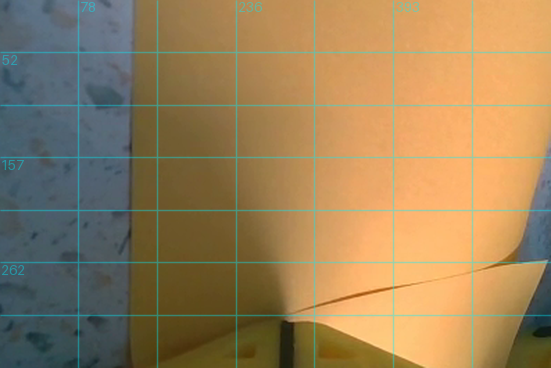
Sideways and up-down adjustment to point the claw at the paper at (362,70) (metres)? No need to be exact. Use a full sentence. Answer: The gripper is lined up with the paper at (362,70) once it moves 0.01 meters to the right and 0.04 meters up.
